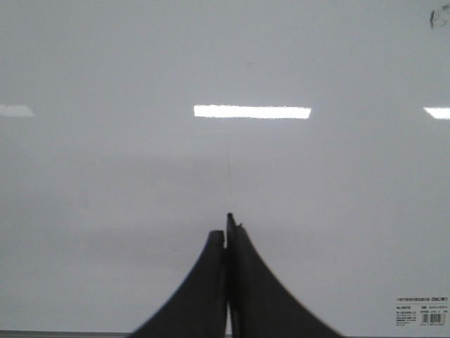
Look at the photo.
Q: Identify whether the printed sticker at (x=421, y=311) is left or right of the gripper in the image. Reply in plain English.
A: Right, no doubt.
Q: What is the remaining forward travel for the fingers to reach the printed sticker at (x=421, y=311)? [inches] Roughly is fine. Reply in plain English.
A: The printed sticker at (x=421, y=311): 6 inches.
Q: on the wrist cam picture how far up or down is the printed sticker at (x=421, y=311) from where the fingers aim
[inches] Roughly is fine. Reply in plain English.
A: Moving 7 inches down aligns it.
